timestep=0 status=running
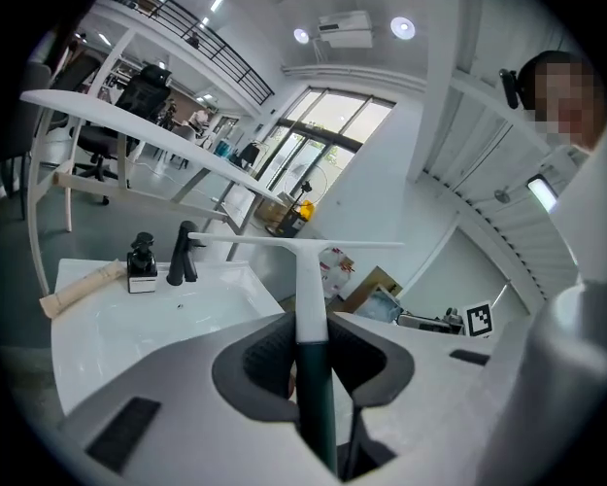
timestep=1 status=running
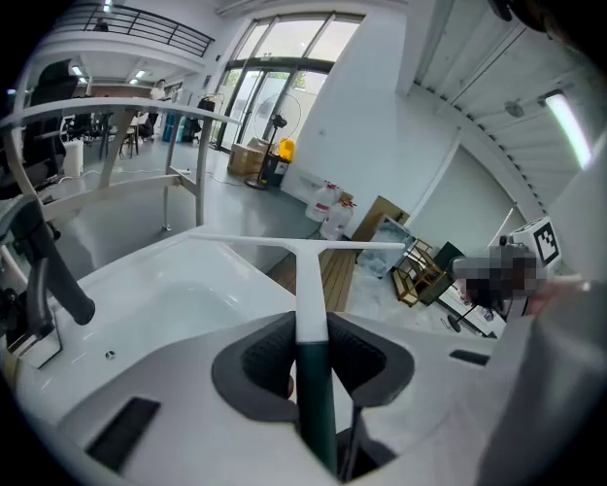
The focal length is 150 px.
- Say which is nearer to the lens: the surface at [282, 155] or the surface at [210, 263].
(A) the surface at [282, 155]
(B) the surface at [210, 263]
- B
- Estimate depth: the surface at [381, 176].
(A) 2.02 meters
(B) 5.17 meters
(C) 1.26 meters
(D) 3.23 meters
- A
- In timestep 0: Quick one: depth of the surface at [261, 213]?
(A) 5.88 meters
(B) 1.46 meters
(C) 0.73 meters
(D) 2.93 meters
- D
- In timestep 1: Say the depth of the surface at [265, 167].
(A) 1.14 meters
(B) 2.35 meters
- B
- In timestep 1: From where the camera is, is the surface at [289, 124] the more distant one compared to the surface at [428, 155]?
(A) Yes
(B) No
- A
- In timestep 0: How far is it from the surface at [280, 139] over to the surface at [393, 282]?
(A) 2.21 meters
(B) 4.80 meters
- B
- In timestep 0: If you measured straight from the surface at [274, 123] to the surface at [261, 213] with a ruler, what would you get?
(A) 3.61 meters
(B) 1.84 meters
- A
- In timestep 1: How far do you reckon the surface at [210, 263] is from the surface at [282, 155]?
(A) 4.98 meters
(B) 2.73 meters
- B
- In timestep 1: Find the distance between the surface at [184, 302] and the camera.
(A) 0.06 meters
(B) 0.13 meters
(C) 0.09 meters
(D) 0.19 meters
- D
